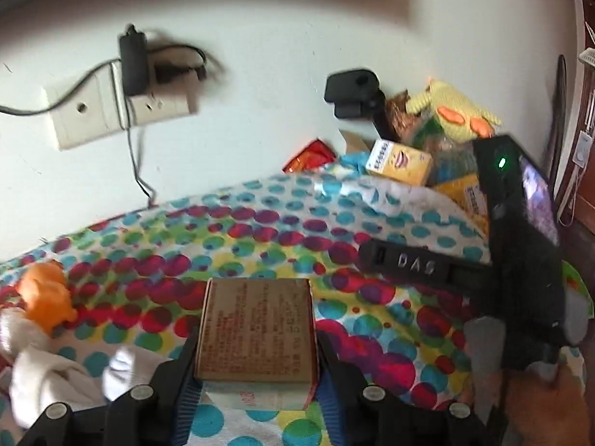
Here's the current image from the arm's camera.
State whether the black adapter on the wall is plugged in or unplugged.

Plugged in

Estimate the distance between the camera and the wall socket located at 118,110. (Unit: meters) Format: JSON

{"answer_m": 0.298}

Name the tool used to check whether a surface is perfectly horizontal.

A spirit level

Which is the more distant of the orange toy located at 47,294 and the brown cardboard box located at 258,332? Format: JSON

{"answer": "orange toy"}

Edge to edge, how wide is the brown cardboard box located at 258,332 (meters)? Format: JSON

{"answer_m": 0.041}

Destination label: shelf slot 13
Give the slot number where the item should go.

Slot 13

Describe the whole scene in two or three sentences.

A small printed cardboard box sits between two black gripper fingers above a cloth covered in colourful dots. Toys, white fabric and assorted packets lie around the edges, and a black device marked DAS stands on the right. Behind them is a pale wall with a black adapter plugged in.

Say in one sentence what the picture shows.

A black two-fingered gripper is around a small cardboard box over a polka-dot cloth, with toys and packets nearby.

